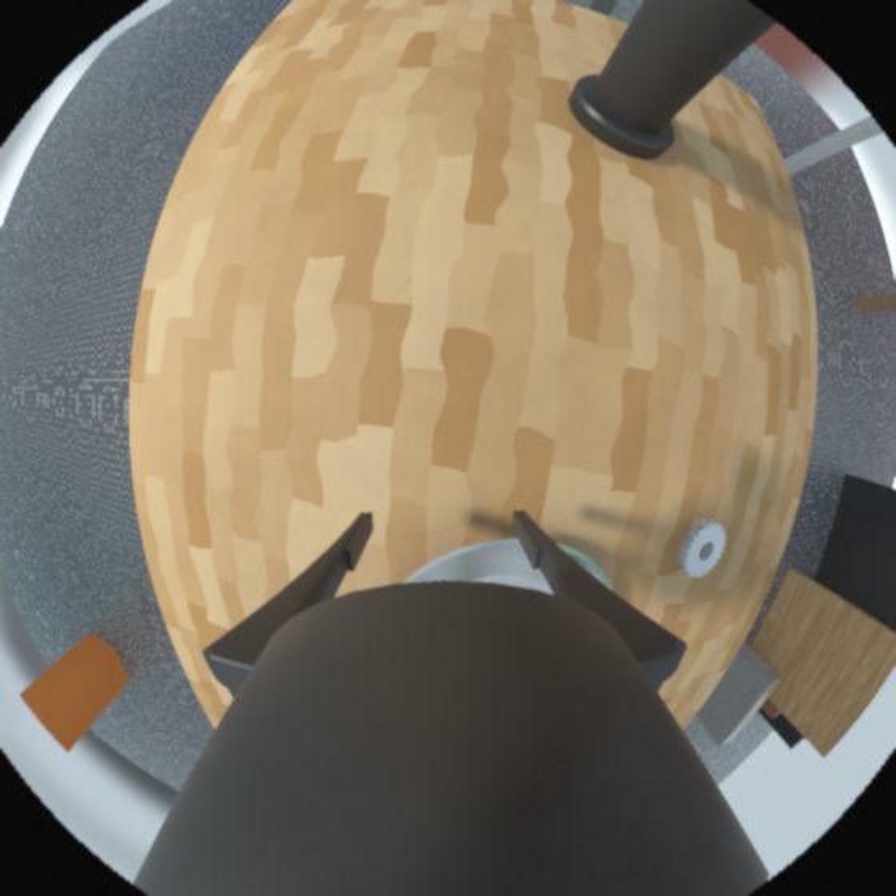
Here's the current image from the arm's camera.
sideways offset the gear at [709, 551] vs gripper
Around 21.6 centimeters to the right.

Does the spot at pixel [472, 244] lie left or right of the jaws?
From what I can see, right.

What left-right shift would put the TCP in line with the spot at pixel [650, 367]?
From here, 13.5 centimeters to the right.

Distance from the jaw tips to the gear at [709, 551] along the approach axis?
About 4.6 centimeters.

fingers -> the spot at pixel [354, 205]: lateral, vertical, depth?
Should be 5.5 centimeters to the left, 17.7 centimeters up and 5.1 centimeters forward.

